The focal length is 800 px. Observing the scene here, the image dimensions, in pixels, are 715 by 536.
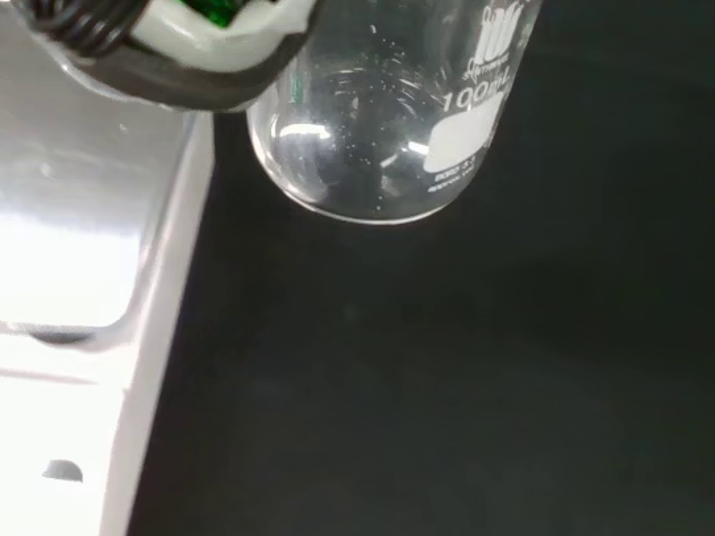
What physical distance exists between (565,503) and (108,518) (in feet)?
0.506

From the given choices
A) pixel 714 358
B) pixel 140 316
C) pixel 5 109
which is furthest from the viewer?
pixel 714 358

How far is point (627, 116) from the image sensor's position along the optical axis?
15.20 inches

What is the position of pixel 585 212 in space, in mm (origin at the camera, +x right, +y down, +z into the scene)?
(98, -24, 347)

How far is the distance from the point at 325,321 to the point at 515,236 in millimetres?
89

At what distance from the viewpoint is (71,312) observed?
230 mm

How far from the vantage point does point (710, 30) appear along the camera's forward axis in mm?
435

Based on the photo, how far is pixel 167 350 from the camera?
0.955 ft

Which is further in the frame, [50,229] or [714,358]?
[714,358]

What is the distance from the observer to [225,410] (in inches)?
11.35

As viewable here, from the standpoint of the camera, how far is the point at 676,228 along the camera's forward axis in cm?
35.2

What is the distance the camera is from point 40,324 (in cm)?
22.8

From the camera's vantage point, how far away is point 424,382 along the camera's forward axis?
0.982 feet

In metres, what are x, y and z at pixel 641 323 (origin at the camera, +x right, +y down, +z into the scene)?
(0.114, 0.022, 0.325)

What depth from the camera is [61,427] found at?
0.723 ft

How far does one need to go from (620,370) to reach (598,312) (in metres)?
0.024

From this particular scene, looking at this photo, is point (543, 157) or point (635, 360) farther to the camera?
point (543, 157)

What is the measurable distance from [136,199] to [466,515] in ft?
0.506

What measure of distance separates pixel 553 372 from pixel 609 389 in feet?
0.073

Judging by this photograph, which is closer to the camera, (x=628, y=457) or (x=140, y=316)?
(x=140, y=316)

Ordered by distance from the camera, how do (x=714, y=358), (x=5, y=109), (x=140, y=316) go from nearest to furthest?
(x=140, y=316)
(x=5, y=109)
(x=714, y=358)

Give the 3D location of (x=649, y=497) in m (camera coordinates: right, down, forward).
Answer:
(0.104, 0.082, 0.288)

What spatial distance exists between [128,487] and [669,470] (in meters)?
0.190
